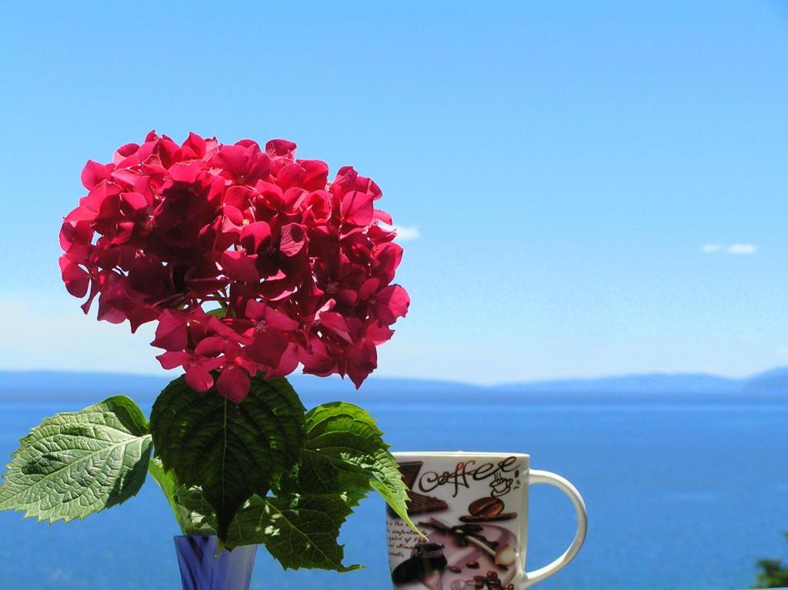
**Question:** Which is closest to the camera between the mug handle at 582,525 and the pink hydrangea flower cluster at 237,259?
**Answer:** The pink hydrangea flower cluster.

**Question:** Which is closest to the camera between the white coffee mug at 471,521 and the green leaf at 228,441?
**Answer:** The green leaf.

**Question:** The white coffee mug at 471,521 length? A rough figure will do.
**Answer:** About 12 centimeters.

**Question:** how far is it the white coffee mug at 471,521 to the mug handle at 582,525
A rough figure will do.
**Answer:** About 9 centimeters.

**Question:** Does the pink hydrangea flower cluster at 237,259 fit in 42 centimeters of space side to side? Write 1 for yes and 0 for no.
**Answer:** 1

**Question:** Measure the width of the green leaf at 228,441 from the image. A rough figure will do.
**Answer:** About 8 centimeters.

